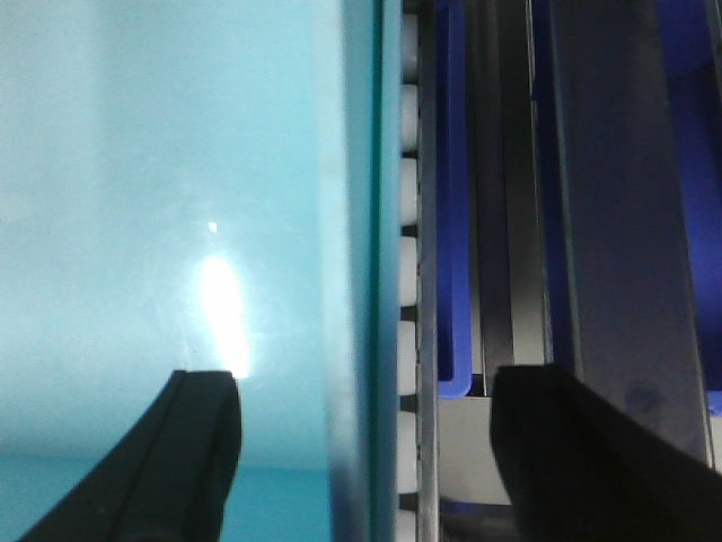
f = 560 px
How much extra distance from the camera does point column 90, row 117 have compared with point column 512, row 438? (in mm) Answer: Point column 90, row 117 is farther from the camera than point column 512, row 438 by 117 millimetres.
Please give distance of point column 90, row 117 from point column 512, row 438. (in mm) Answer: The Euclidean distance from point column 90, row 117 to point column 512, row 438 measures 190 millimetres.
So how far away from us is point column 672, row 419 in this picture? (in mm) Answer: Along the camera's viewing axis, point column 672, row 419 is 187 millimetres out.
